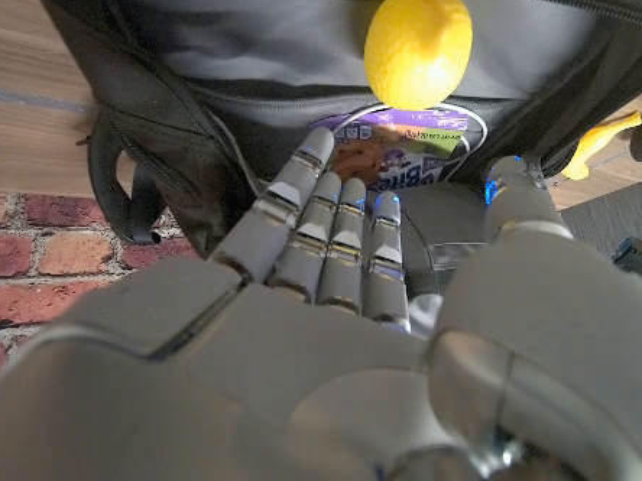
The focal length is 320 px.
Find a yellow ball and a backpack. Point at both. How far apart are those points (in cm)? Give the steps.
Yellow ball: pixel (420, 32), depth ≈ 15.7 cm
Backpack: pixel (214, 42), depth ≈ 19.2 cm
Gap across the image ≈ 11.9 cm
Depth gap = 19.2 - 15.7 = 3.5 cm
Distance = √(gap across the image² + depth gap²) = √(11.9² + 3.5²) = 12.4 cm
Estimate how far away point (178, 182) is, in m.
0.220
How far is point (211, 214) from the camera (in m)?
0.275
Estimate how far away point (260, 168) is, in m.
0.304
